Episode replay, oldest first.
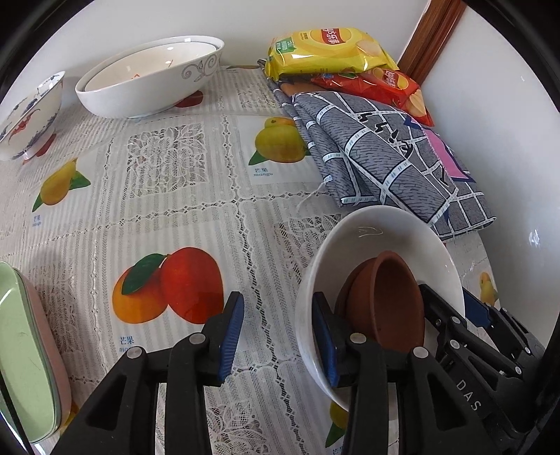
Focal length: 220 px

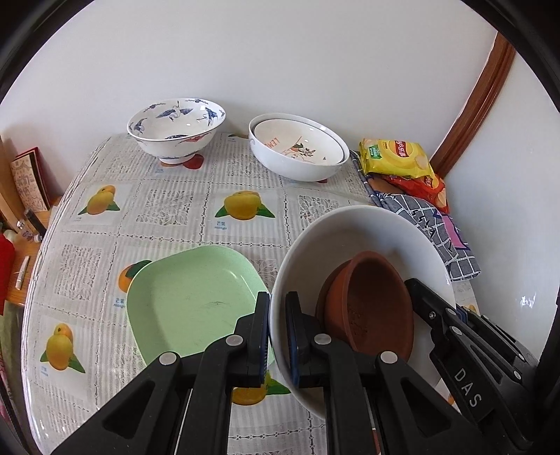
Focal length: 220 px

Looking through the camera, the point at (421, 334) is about 5 inches away.
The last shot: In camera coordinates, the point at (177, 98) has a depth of 13 inches.
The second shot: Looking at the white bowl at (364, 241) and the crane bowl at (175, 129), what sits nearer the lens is the white bowl.
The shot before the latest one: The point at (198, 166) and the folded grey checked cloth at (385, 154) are 6 inches apart.
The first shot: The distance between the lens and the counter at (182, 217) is 6 inches.
